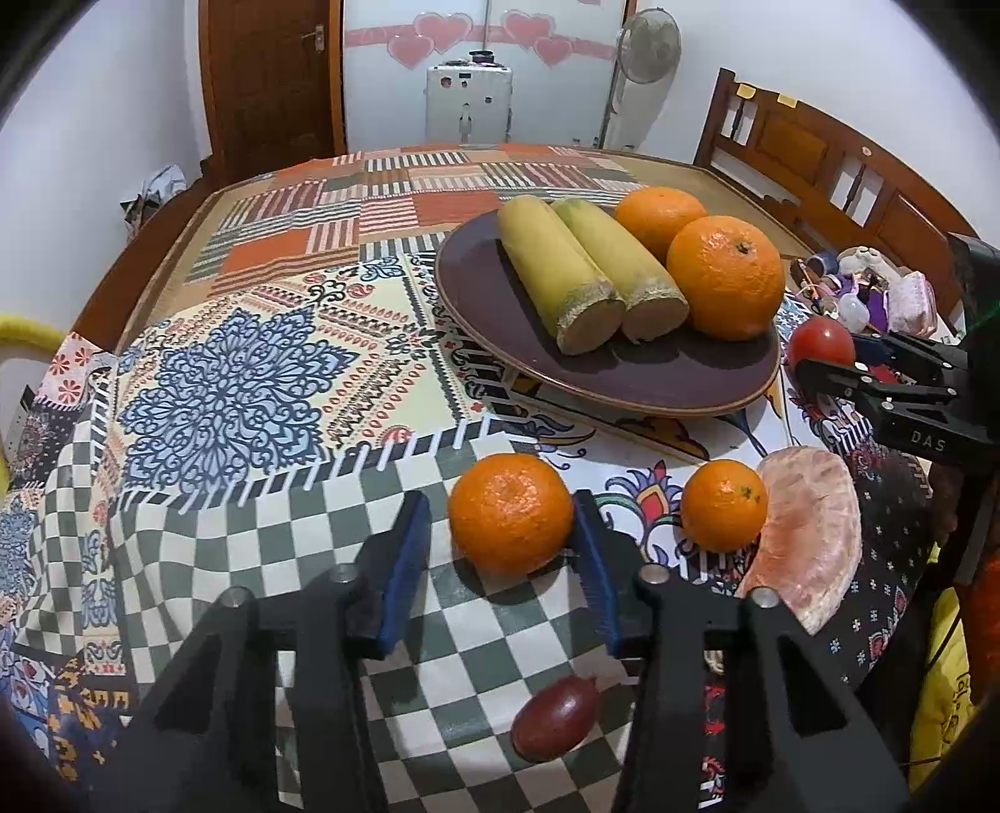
**To bring the brown plate at pixel (685, 374) to the middle of the view, should the viewport pan left or right?
A: left B: right**
B: right

**Would a gripper starting at the left edge of the image have more or less risk of hitting the brown plate at pixel (685, 374) than one at the right edge?
A: less B: more**
A: less

